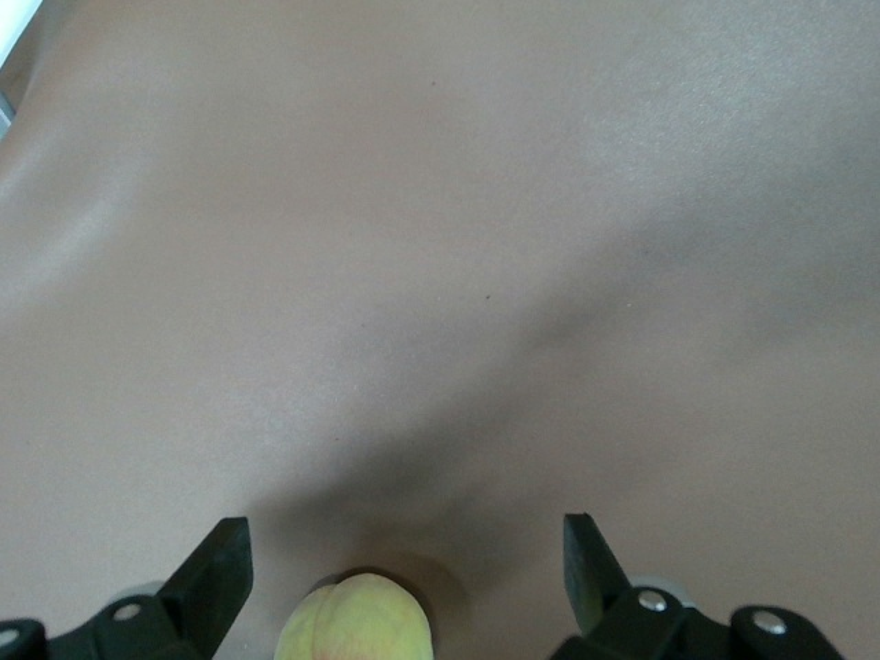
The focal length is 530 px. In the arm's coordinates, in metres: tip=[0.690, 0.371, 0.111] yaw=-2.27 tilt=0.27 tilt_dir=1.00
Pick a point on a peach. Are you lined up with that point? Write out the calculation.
Peach: at (360, 622)
Going straight down, the gripper lands at: (477, 419)
Gap right in the image ≈ -0.052 m
Gap up in the image ≈ -0.097 m
Image right, in the arm's axes = (cos(yaw), sin(yaw)) = (cos(-2.27), sin(-2.27)) = (-0.644, -0.765)
Image up, in the arm's axes = (-sin(yaw), cos(yaw)) = (0.765, -0.644)
Move = gap right × image right + gap up × image up = -0.052 × (-0.644, -0.765) + (-0.097) × (0.765, -0.644) = (-0.041, 0.102) m
New position = tip + move = (0.690, 0.371) + (-0.041, 0.102) = (0.649, 0.473) m
Length of the move = √((-0.041)² + 0.102²) = 0.110 m
Lined up (within 0.02 m)? 0.110 ≥ 0.02, so no
